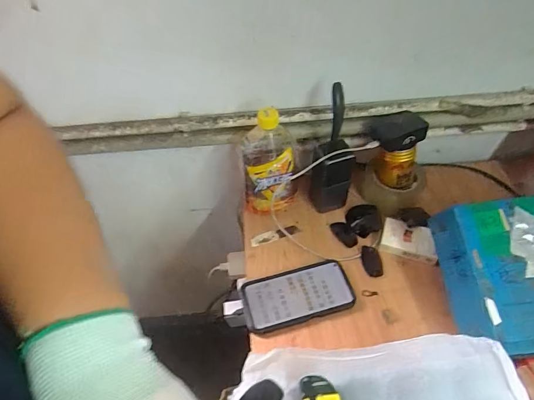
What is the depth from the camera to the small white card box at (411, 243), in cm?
62.1
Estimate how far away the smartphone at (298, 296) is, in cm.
57.0
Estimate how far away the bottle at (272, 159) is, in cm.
61.7
